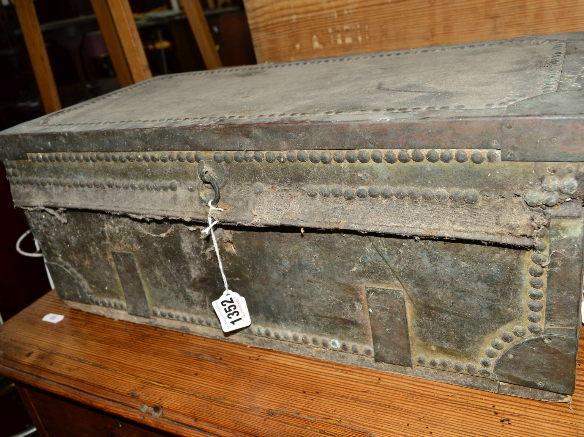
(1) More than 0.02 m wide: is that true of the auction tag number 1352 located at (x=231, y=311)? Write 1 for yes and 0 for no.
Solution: 1
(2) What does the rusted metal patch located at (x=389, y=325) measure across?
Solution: 0.032 m.
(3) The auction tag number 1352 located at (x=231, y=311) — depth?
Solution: 0.626 m.
